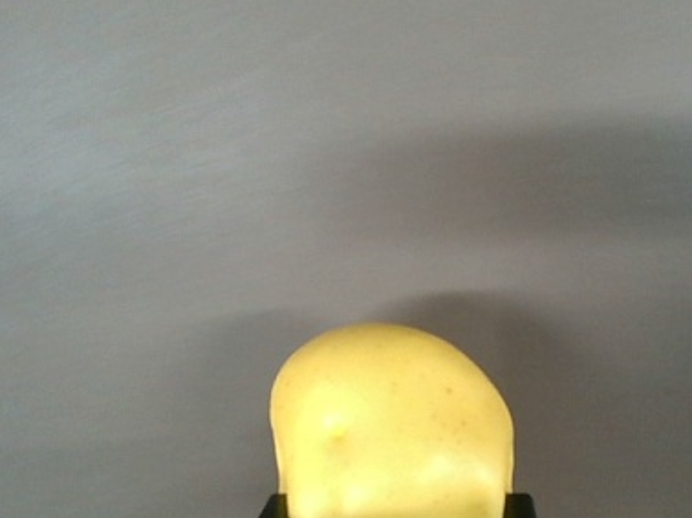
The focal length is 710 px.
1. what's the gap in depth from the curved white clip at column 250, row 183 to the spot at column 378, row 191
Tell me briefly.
I can't find the curved white clip in this picture.
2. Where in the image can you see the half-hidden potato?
column 390, row 480
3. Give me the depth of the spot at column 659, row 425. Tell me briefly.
Approximately 20.0 cm.
